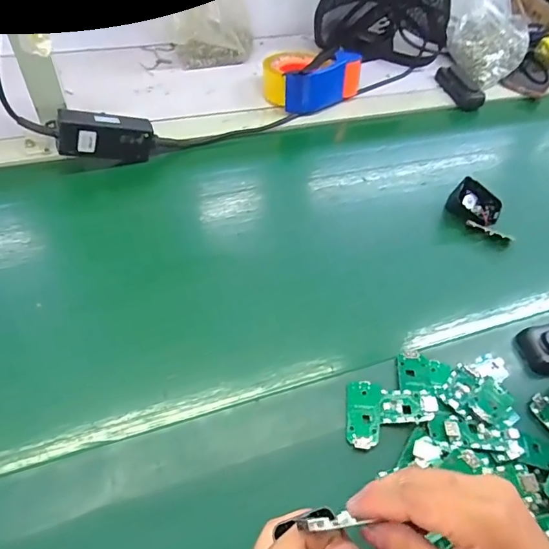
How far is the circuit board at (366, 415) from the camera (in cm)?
42.3
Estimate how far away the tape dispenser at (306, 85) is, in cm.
73.3
